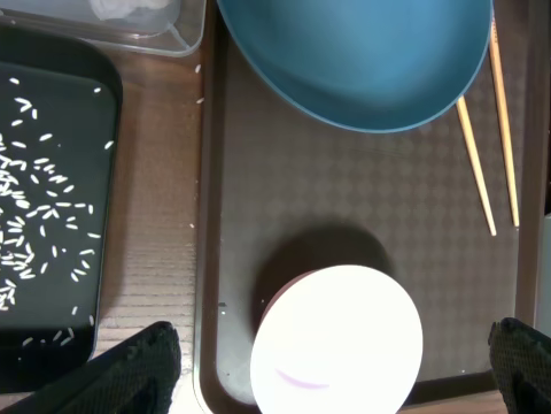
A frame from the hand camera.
Calculate the gripper-frame translation, excluding approach, that aligns the gripper with the black tray located at (60, 68). [cm]
Depth aside, aligning with the black tray located at (60, 68) needs a move of 16.3 centimetres left and 5.0 centimetres up.
Check the distance from my fingertips to the brown serving tray located at (325, 196). [cm]
From the end effector fingertips to the brown serving tray located at (325, 196) it is 19.5 centimetres.
How far in the gripper's pointing direction does the black tray located at (60, 68) lie beyond the fingertips, in cm?
Measured along the approach axis, the fingertips are short of the black tray located at (60, 68) by 16.4 centimetres.
